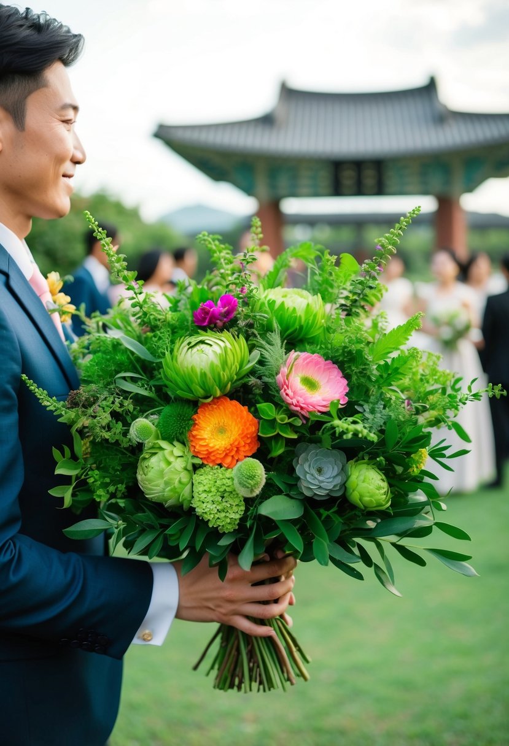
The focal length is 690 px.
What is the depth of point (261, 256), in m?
2.87
